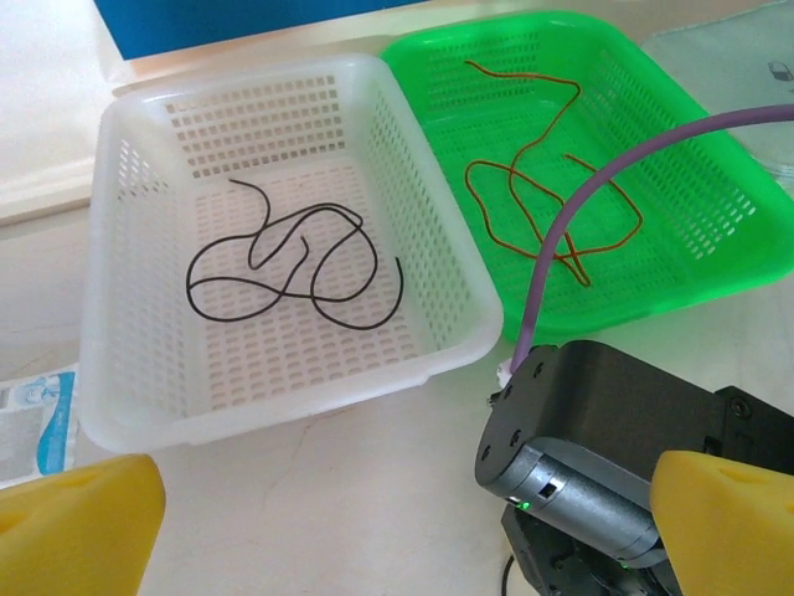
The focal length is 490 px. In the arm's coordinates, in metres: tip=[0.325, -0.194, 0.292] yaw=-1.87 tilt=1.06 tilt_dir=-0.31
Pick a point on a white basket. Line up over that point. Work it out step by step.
White basket: pixel (124, 311)
Going straight down, the gripper lands at: (400, 593)
Error right in the image ≈ -0.194 m
Error up in the image ≈ 0.164 m
Image right, in the arm's axes = (cos(yaw), sin(yaw)) = (cos(-1.87), sin(-1.87)) = (-0.295, -0.956)
Image up, in the arm's axes = (-sin(yaw), cos(yaw)) = (0.956, -0.295)
Move = error right × image right + error up × image up = -0.194 × (-0.295, -0.956) + 0.164 × (0.956, -0.295) = (0.214, 0.137) m
Target = tip + move = (0.325, -0.194) + (0.214, 0.137) = (0.539, -0.057) m
Length of the move = √(0.214² + 0.137²) = 0.254 m
Lined up before moving (within 0.02 m)? 0.254 ≥ 0.02, so no
